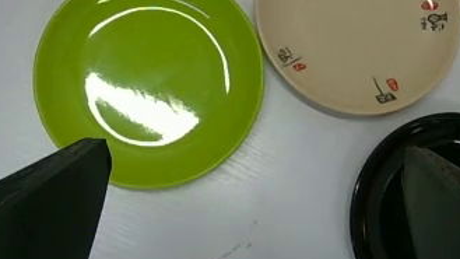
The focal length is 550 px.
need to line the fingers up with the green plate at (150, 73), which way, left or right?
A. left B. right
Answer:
A.
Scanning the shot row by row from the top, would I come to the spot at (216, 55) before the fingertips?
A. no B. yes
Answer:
B.
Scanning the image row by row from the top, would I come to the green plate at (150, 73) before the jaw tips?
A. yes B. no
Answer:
A.
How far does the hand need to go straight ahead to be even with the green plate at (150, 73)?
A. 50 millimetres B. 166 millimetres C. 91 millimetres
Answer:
B.
